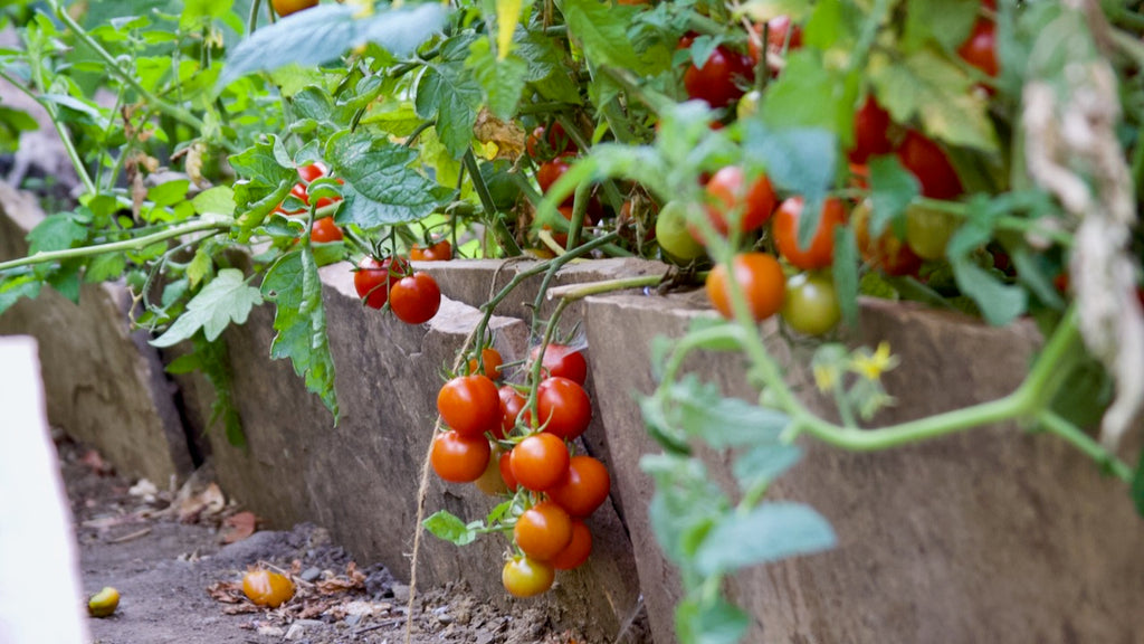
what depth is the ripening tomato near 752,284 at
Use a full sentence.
The depth at the ripening tomato near 752,284 is 25.2 in.
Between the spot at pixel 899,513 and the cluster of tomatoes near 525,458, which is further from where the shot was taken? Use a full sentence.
As for the cluster of tomatoes near 525,458 and the spot at pixel 899,513, the farther away is the cluster of tomatoes near 525,458.
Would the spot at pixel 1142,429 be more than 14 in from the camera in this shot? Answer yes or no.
yes
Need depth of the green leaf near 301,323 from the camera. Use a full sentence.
The depth of the green leaf near 301,323 is 37.9 in.
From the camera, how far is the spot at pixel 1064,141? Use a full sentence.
The spot at pixel 1064,141 appears at a camera distance of 22.3 in.
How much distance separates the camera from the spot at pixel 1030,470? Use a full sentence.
From where the picture was taken, the spot at pixel 1030,470 is about 25.0 in away.
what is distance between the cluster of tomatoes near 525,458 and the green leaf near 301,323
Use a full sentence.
The distance from the cluster of tomatoes near 525,458 to the green leaf near 301,323 is 7.2 in.
